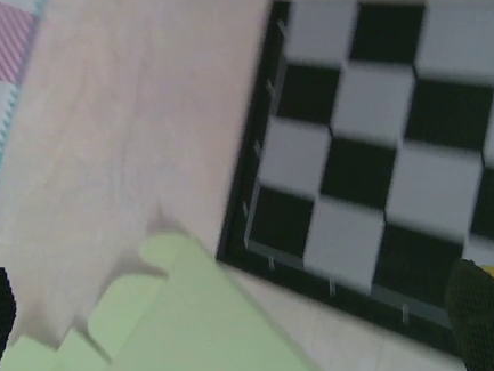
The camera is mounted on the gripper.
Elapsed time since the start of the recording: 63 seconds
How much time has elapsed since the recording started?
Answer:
63 seconds
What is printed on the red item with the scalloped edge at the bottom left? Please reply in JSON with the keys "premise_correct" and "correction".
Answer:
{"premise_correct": false, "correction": "The item with the scalloped edge at the bottom left is pale green, not red, and no printing is visible on it."}
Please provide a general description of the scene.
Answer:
The slightly blurred photo shows a board with dark and light squares and a dark border, lying on a pale surface. A pale green flat item with a wavy outline lies beside its corner, and a patterned item is partly visible at the upper left. Dark gripper parts appear at the left and right edges.
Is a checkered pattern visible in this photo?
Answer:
Yes, a checkered pattern is visible.
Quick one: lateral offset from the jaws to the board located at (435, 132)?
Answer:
Right: 107 mm
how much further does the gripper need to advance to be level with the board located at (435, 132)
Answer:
138 mm
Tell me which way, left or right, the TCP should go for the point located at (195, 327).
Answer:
Left
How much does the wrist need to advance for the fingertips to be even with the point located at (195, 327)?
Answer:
171 mm
